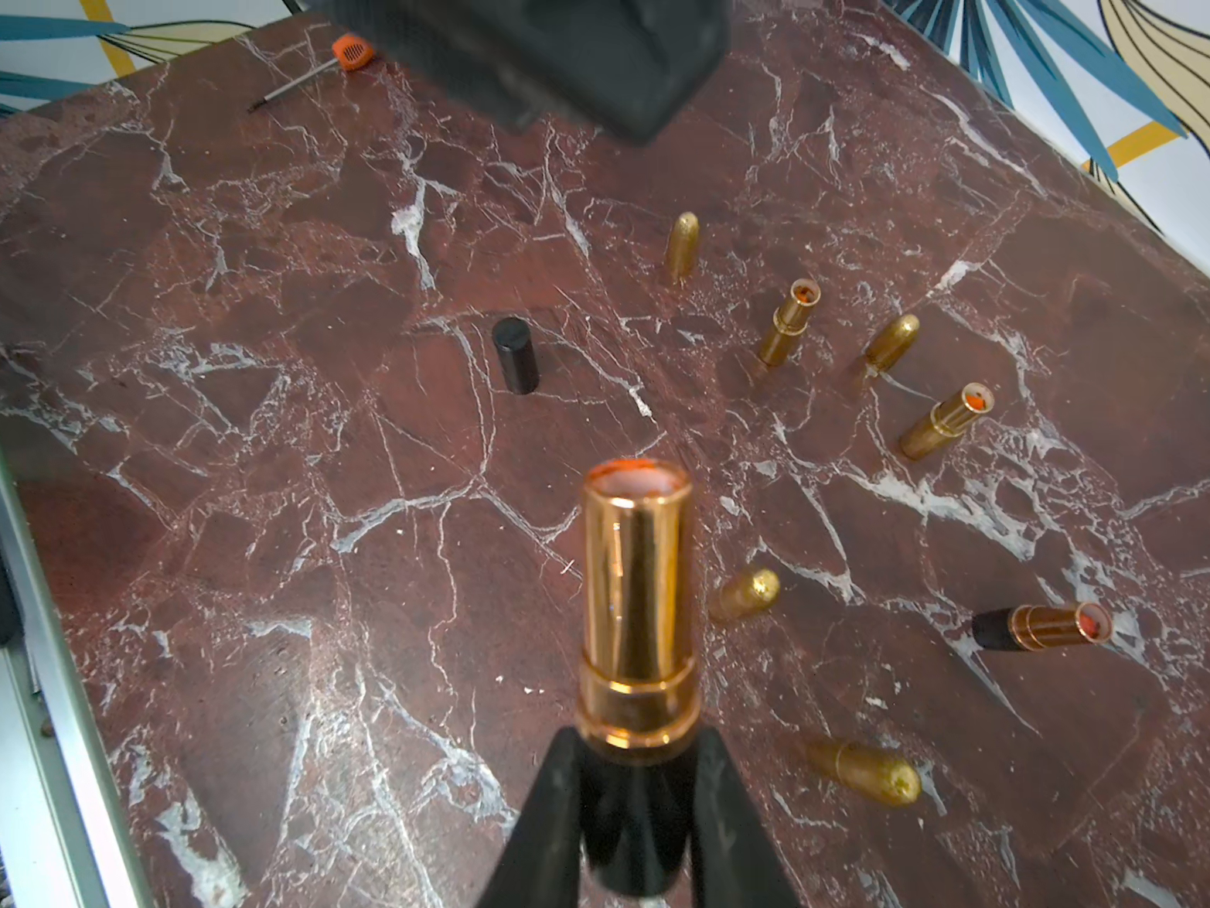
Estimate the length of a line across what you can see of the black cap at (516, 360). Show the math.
Physical size ≈ 4.4 cm
Edges: (507, 317), (523, 393)
Apparent size = √((523 - 507)² + (393 - 317)²) = 78 px
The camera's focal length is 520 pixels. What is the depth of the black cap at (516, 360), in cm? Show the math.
Depth = focal length × physical size / apparent size = 520 × 4.4 / 78 = 29.3 cm
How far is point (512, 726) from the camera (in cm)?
25.4
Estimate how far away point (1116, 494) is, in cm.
31.7
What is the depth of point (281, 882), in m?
0.228
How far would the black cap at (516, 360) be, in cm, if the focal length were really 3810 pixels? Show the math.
Depth = focal length × physical size / apparent size = 3810 × 4.4 / 78 = 214.9 cm
